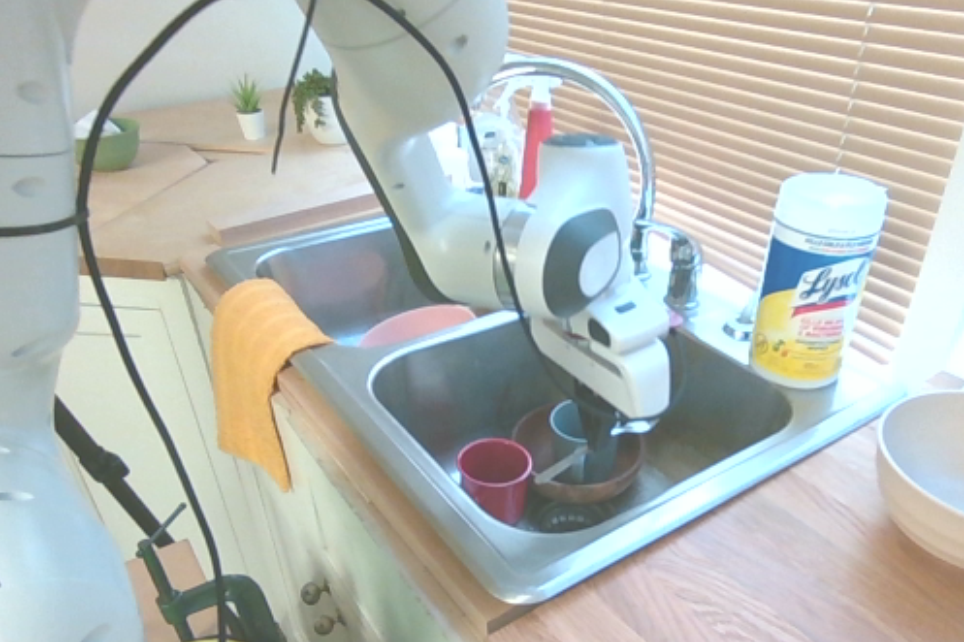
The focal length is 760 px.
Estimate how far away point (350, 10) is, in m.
0.39
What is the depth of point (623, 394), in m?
0.74
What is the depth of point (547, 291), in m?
0.60
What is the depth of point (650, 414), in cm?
73.4
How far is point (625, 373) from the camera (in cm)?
70.6
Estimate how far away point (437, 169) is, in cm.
61.5
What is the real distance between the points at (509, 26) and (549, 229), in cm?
17.3
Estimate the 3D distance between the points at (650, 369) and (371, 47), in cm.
38.9
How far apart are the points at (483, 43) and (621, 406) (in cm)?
39.3
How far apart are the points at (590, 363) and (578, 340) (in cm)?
3.1
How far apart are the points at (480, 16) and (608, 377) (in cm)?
39.1
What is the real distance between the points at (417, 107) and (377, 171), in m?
0.13
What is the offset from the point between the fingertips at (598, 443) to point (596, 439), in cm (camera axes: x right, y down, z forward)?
-0.4, -0.5, -2.1
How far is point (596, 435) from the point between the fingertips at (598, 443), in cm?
2.8
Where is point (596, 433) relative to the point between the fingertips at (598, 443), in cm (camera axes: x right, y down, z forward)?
-0.5, -1.1, -2.9
